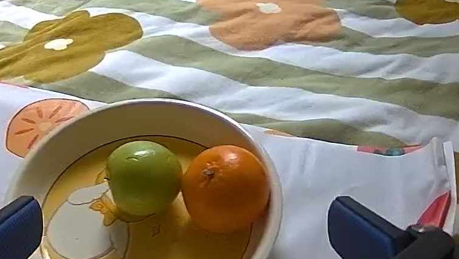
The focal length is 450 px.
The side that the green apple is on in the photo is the left.
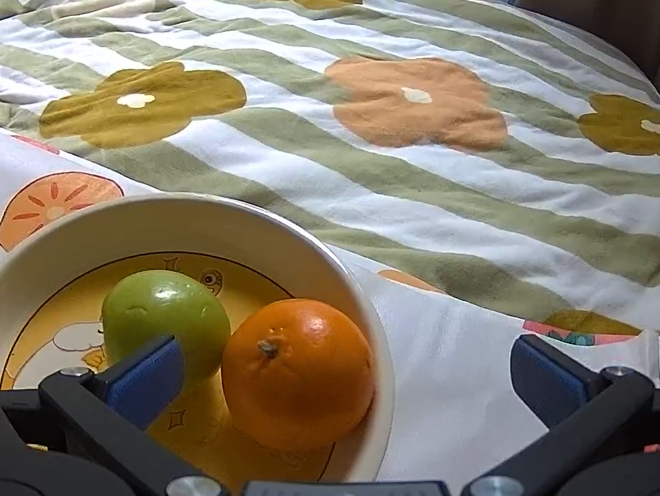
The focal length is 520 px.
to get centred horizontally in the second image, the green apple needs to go right.
